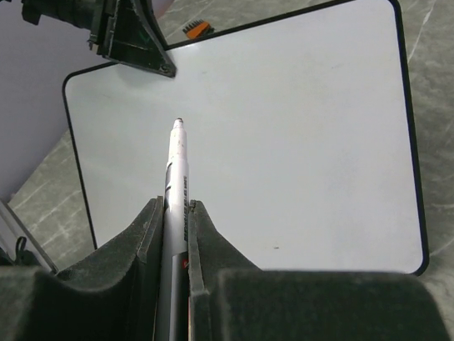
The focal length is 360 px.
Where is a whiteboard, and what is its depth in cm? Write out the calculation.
Location: (288, 91)
Opposite edges: (80, 172), (413, 130)
Size in pixels = sqrt((413 - 80)**2 + (172 - 130)**2) = 336 px
True size ~ 40.0 cm
Distance = focal length * true size / size in pixels = 360 * 40.0 / 336 = 42.9 cm
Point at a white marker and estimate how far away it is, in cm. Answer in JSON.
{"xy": [170, 328], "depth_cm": 9.0}
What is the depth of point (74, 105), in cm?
48.6
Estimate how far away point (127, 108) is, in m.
0.46
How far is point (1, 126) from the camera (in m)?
0.75
